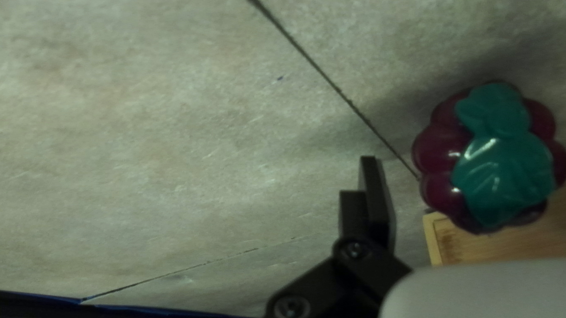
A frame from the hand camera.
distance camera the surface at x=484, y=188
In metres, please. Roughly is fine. It's about 0.12 m away.
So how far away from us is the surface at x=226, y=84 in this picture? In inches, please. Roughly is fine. About 5 in from the camera.
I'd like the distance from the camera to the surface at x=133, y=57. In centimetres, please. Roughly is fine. Looks like 12 cm.
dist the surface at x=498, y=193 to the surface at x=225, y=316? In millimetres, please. About 456 mm apart.
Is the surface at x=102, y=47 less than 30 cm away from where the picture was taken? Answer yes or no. Yes
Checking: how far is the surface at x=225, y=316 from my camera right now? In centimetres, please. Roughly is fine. Its depth is about 52 cm.
